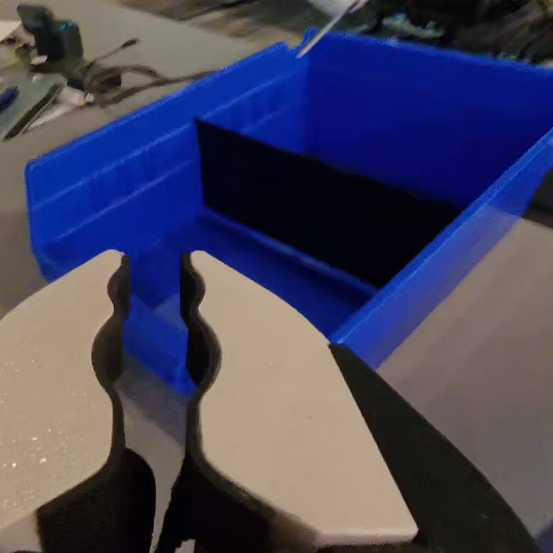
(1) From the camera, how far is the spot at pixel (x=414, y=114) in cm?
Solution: Roughly 42.6 centimeters.
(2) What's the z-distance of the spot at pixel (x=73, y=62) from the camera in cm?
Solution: Roughly 73.8 centimeters.
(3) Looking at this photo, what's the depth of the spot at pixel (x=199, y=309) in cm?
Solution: Roughly 10.3 centimeters.
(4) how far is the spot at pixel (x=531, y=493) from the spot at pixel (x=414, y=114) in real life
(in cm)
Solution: Roughly 27.4 centimeters.
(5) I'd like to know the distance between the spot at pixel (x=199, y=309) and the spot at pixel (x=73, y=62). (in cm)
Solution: Roughly 77.7 centimeters.
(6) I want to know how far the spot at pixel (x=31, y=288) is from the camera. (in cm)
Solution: Roughly 34.4 centimeters.
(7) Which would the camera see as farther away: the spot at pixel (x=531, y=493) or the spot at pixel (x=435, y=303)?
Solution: The spot at pixel (x=435, y=303).
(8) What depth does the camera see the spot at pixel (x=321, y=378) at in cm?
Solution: Roughly 9.1 centimeters.
